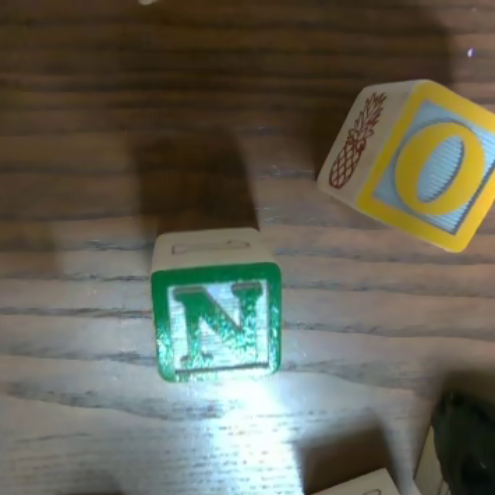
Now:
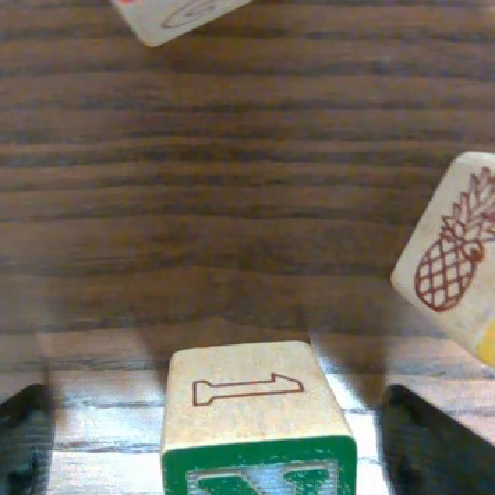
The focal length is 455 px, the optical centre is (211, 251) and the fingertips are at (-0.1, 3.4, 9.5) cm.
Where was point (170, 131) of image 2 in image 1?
[157, 68]
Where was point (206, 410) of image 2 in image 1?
[181, 255]
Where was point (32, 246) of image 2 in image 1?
[55, 152]
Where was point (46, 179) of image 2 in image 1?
[66, 102]
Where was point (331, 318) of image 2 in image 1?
[274, 212]
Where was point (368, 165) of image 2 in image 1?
[300, 95]
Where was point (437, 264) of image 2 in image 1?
[342, 160]
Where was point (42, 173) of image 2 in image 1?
[63, 97]
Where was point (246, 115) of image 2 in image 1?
[211, 57]
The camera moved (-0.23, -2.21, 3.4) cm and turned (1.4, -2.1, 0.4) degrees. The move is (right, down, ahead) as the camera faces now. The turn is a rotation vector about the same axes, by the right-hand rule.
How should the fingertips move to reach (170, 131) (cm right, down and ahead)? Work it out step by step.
In image 1: (157, 68)
Lens distortion: small
Corrected for the turn = (157, 68) rotated by (-1.4, 2.1, -0.4) degrees = (173, 82)
Parallax in y = 82 - 131 = -49 px
Pixels from centre = 82 - 251 = -169 px
Depth = (focal length * move down - pixels from centre * move ahead) / parallax = (455 * (-2.21) - (-169) * 3.4) / (-49) = (-1005.55 - (-574.6)) / (-49) = -430.95 / (-49) = 8.8 cm
Right of the camera = (x - centre x) * depth / focal length = (170 - 211) * 8.8 / 455 = -0.8 cm
Down from the camera = (y - centre y) * depth / focal length = (131 - 251) * 8.8 / 455 = -2.3 cm
Offset = (right, down, depth) - fingertips = (-0.8, -2.3, 8.8) - (-0.1, 3.4, 9.5) = (-0.7, -5.7, -0.7) cm
Between the fingers? no
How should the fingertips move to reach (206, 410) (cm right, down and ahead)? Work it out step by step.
In image 1: (181, 255)
Lens distortion: small
Corrected for the turn = (181, 255) rotated by (-1.4, 2.1, -0.4) degrees = (198, 266)
Parallax in y = 266 - 410 = -144 px
Pixels from centre = 266 - 251 = 15 px
Depth = (focal length * move down - pixels from centre * move ahead) / parallax = (455 * (-2.21) - 15 * 3.4) / (-144) = (-1005.55 - 51) / (-144) = -1056.55 / (-144) = 7.3 cm
Right of the camera = (x - centre x) * depth / focal length = (206 - 211) * 7.3 / 455 = -0.1 cm
Down from the camera = (y - centre y) * depth / focal length = (410 - 251) * 7.3 / 455 = 2.6 cm
Offset = (right, down, depth) - fingertips = (-0.1, 2.6, 7.3) - (-0.1, 3.4, 9.5) = (0.0, -0.8, -2.2) cm
Between the fingers? maybe
